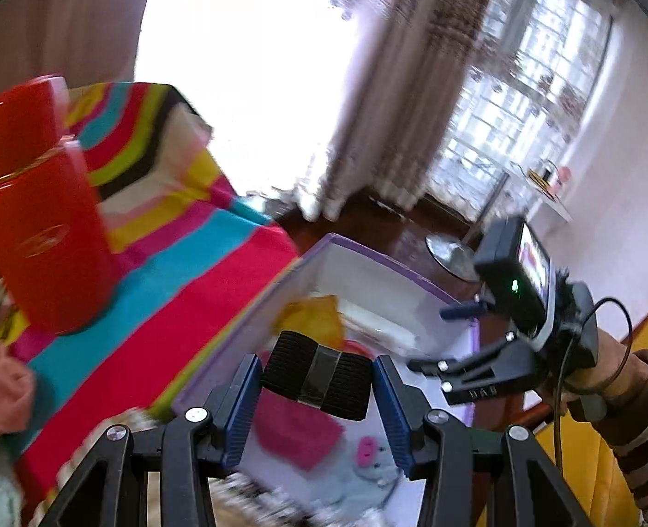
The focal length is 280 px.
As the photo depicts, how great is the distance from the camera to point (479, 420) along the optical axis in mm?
932

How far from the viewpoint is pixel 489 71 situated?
3.977 ft

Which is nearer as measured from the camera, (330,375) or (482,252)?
(330,375)

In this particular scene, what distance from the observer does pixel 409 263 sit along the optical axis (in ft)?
4.94

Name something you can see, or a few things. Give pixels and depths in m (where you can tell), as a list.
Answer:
- light blue pig toy [363, 470]: 0.257 m
- striped tablecloth [173, 286]: 0.278 m
- black elastic band [319, 373]
- tall red flask [39, 226]
- purple-rimmed white box [367, 253]: 0.394 m

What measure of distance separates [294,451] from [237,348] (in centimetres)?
13.5

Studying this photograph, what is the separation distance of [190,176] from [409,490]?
0.50m

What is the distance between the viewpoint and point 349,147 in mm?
1142

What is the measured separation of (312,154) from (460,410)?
115.3 centimetres

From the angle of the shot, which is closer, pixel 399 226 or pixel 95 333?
pixel 95 333

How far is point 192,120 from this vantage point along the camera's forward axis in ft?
1.17

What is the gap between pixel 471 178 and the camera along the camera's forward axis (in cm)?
172.9

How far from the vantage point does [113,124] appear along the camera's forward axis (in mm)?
389

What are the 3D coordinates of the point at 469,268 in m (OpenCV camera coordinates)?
(0.877, 0.019, 1.565)

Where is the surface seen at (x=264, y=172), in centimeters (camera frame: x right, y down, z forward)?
(-26.4, -41.0, 122.5)

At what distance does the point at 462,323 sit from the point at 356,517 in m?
0.29

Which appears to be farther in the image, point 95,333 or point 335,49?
point 335,49

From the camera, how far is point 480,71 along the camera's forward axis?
48.99 inches
